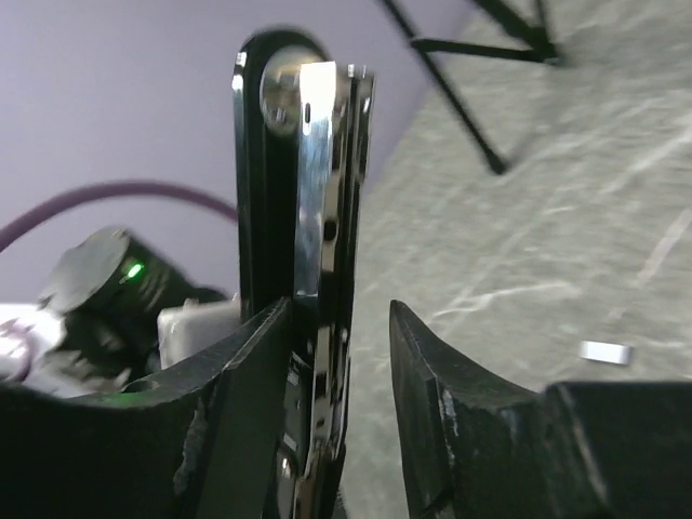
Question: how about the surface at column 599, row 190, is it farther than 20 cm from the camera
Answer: Yep

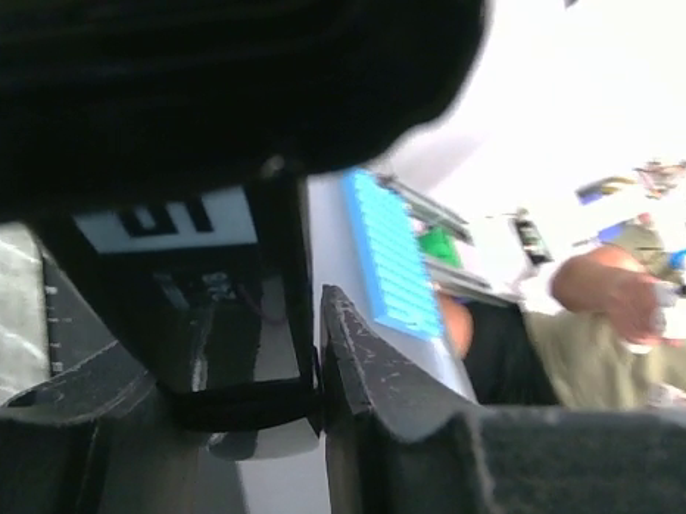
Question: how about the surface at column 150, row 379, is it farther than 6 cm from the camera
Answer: Yep

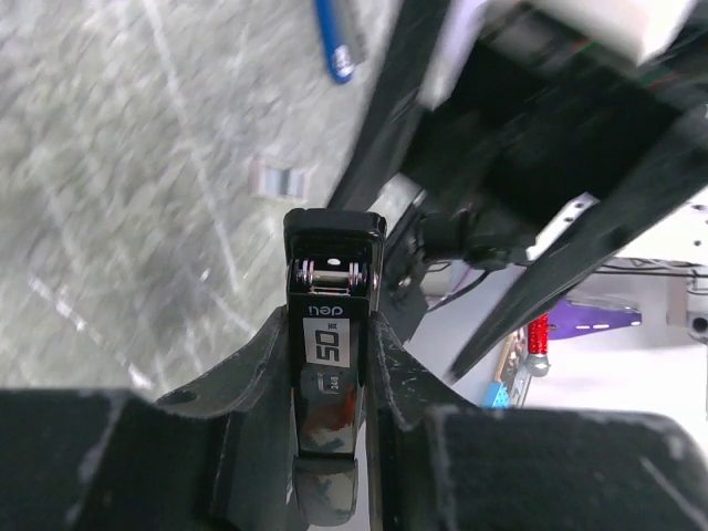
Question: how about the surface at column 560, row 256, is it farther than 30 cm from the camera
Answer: Nope

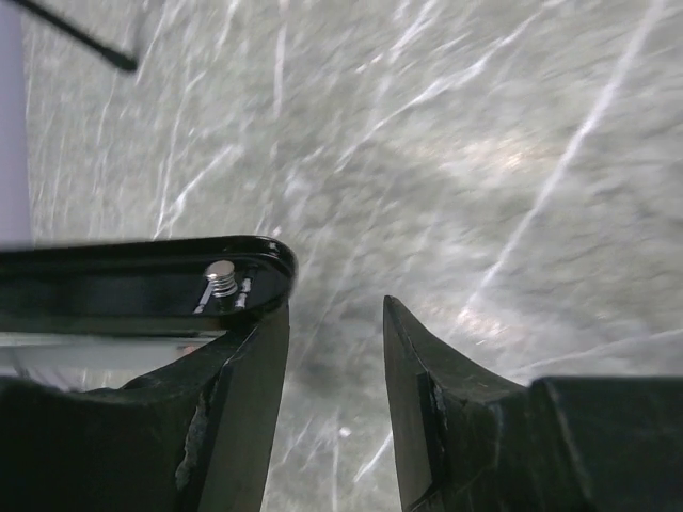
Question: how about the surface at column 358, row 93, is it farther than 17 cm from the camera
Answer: Yep

